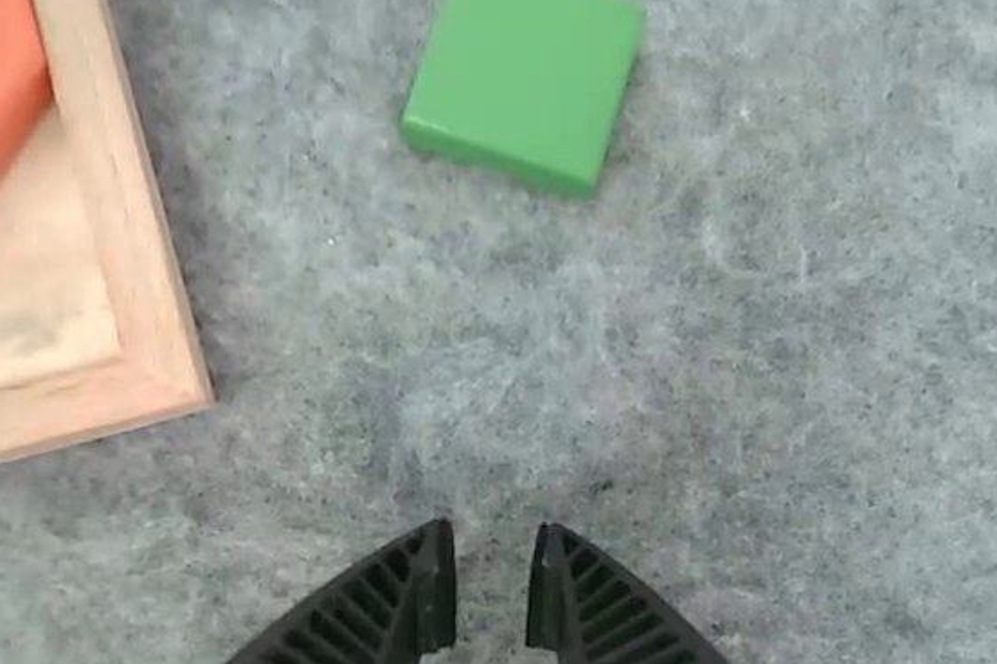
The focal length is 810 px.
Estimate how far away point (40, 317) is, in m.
0.134
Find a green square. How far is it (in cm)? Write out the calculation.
Position in the image: (526, 81)
Opposite edges: (425, 44), (619, 102)
Size in pixels = √((619 - 425)² + (102 - 44)²) = 202 px
Real size ≈ 3.6 cm
Depth = focal length · real size / size in pixels = 810 · 3.6 / 202 = 14.4 cm
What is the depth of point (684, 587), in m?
0.150
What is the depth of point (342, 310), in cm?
14.5
